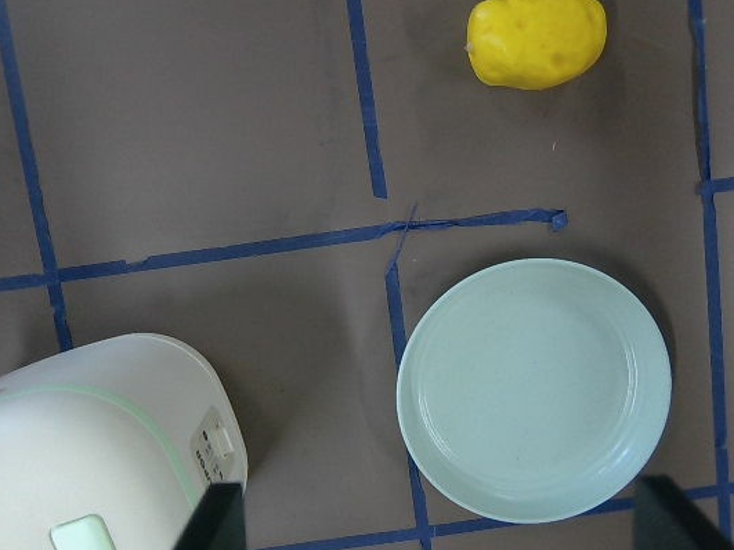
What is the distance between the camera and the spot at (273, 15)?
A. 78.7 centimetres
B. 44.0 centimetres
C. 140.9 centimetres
B
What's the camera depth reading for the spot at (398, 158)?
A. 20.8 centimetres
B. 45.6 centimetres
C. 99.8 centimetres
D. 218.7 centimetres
B
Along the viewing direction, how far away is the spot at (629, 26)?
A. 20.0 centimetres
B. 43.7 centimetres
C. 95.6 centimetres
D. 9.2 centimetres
B
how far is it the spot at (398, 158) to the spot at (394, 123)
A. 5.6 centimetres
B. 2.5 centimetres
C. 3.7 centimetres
B
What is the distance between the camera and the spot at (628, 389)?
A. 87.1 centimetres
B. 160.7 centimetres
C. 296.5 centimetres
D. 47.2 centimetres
D
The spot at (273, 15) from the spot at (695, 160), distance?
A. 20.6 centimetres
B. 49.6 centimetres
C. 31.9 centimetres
C
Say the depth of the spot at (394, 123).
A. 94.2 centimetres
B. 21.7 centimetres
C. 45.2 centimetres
C
